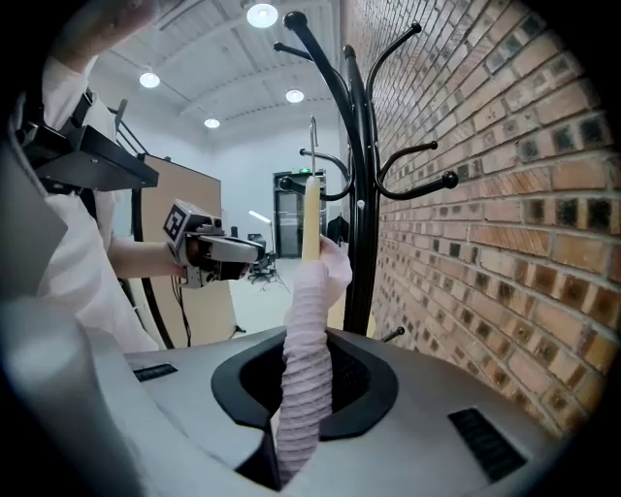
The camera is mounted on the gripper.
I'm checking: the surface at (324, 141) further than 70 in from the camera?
Yep.
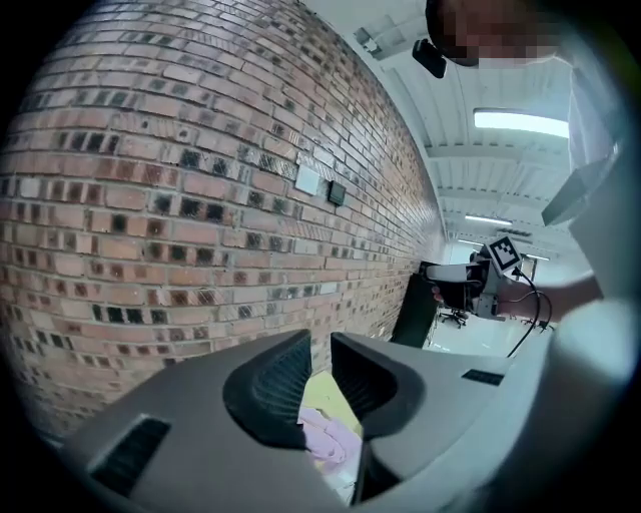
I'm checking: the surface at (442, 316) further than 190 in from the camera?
Nope.
